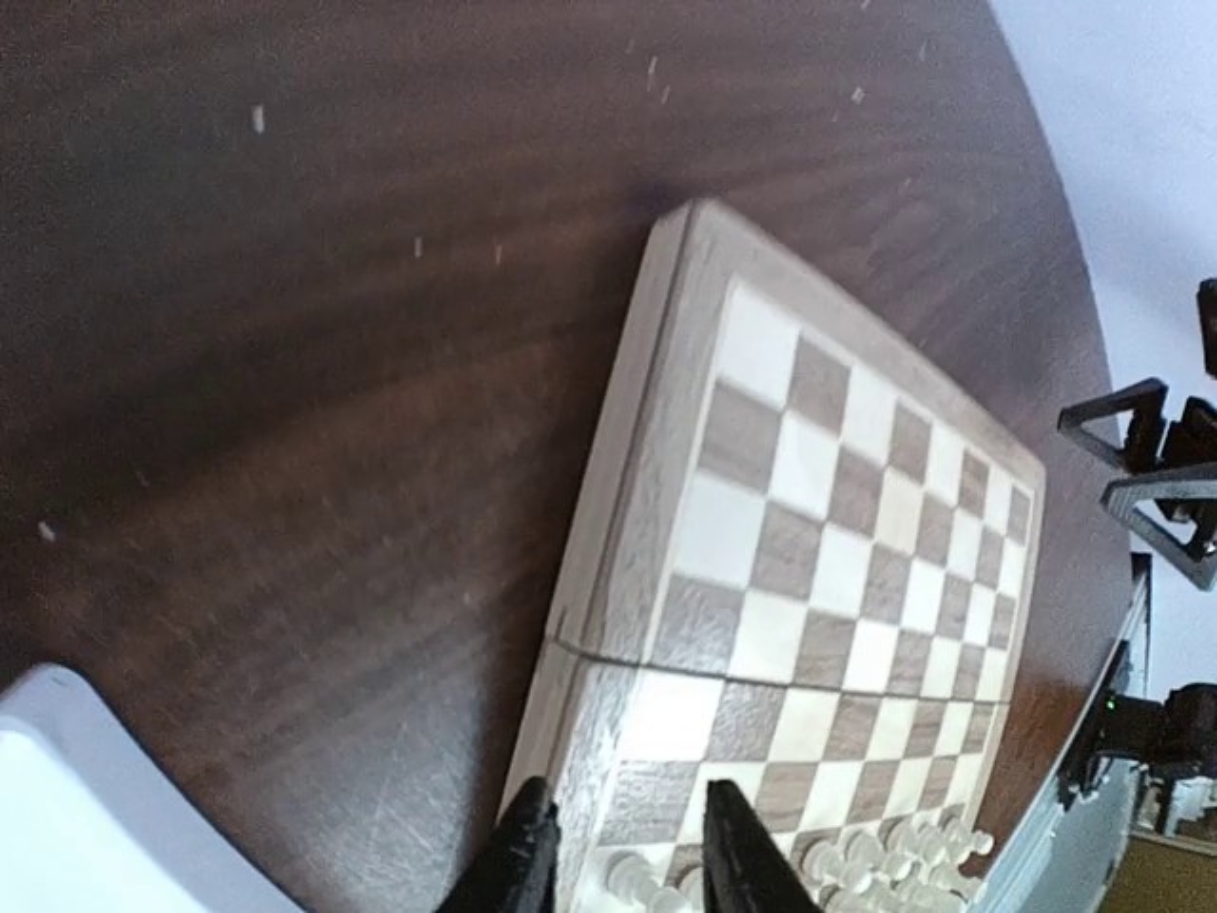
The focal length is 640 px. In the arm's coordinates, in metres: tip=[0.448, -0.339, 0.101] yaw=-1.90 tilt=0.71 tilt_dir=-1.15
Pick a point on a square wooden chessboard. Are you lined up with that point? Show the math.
Square wooden chessboard: at (788, 617)
Going straight down, the gripper lands at: (457, 669)
Gap right in the picture ~ 0.105 m
Gap up in the picture ~ 0.009 m
Picture right, in the arm's axes = (cos(yaw), sin(yaw)) = (cos(-1.90), sin(-1.90)) = (-0.323, -0.946)
Picture up, in the arm's axes = (-sin(yaw), cos(yaw)) = (0.946, -0.323)
Move = gap right * picture right + gap up * picture up = 0.105 * (-0.323, -0.946) + 0.009 * (0.946, -0.323) = (-0.025, -0.102) m
Target = tip + move = (0.448, -0.339) + (-0.025, -0.102) = (0.423, -0.441) m
Length of the move = sqrt((-0.025)**2 + (-0.102)**2) = 0.105 m
Lined up (within 0.02 m)? 0.105 >= 0.02, so no
